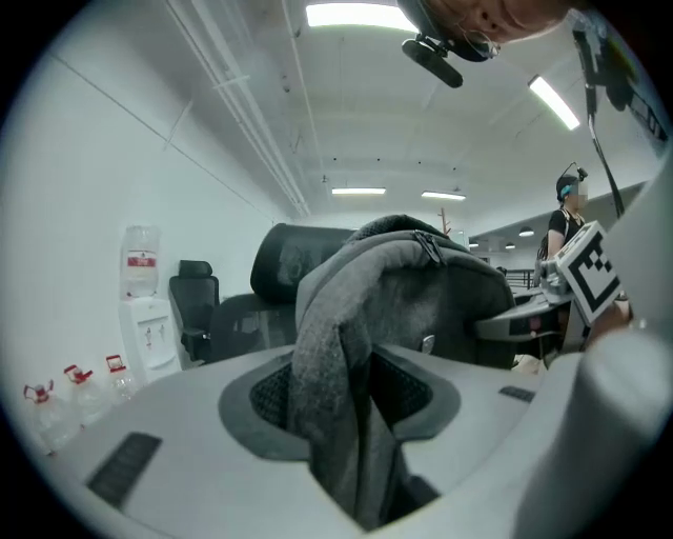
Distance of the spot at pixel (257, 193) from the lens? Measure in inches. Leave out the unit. 95.0
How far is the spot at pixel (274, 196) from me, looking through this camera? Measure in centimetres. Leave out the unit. 313.6
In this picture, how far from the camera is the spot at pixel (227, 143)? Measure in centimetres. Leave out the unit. 149.4
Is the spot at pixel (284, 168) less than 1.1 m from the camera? No.
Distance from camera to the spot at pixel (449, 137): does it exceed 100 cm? Yes.
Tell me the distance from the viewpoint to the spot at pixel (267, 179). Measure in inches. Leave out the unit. 108.4
